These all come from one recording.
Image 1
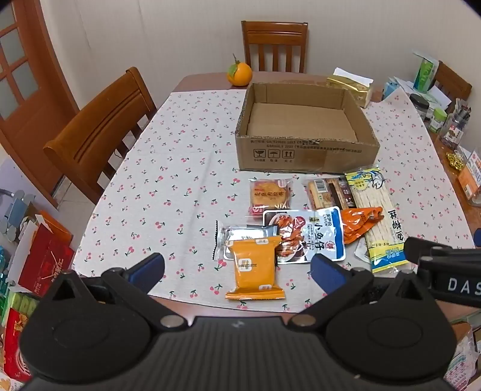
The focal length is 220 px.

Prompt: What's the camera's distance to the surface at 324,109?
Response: 51.2 cm

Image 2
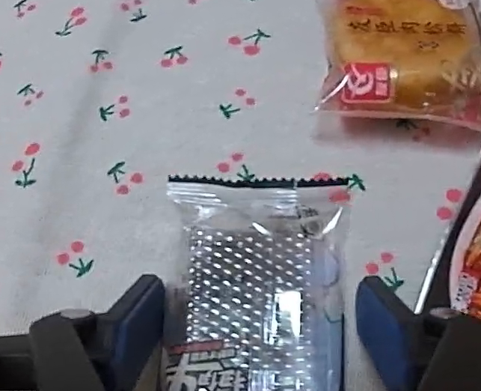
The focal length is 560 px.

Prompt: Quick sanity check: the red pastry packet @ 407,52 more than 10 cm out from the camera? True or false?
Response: true

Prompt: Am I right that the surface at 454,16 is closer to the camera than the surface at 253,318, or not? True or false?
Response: false

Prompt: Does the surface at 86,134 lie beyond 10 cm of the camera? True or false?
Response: true

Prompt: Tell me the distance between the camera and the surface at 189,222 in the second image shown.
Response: 16.0 cm

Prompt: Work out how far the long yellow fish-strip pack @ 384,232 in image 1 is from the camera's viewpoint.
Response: 27.3 cm

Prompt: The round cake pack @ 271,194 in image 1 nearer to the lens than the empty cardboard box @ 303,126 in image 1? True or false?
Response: true

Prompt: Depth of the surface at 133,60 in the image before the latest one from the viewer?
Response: 124.7 cm

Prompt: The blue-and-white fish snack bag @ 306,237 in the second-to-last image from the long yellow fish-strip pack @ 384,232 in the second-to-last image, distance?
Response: 12.1 cm

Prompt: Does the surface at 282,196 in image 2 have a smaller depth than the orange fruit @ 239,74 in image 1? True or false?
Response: true

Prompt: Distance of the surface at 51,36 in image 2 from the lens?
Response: 22.5 cm

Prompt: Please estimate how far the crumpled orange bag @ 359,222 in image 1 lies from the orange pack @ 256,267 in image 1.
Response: 15.9 cm

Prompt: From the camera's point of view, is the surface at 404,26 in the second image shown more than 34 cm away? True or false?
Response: false

